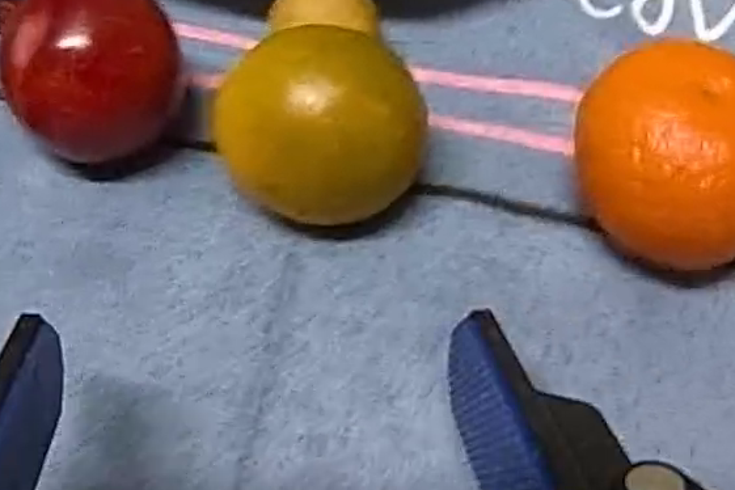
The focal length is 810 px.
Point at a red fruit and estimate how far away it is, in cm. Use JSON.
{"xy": [87, 67], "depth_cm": 15.6}
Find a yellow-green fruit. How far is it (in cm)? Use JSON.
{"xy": [317, 123], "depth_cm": 14.1}
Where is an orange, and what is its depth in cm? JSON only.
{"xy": [683, 152], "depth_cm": 12.5}
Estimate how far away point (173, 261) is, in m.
0.159
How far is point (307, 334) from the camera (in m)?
0.144
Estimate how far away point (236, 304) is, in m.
0.150
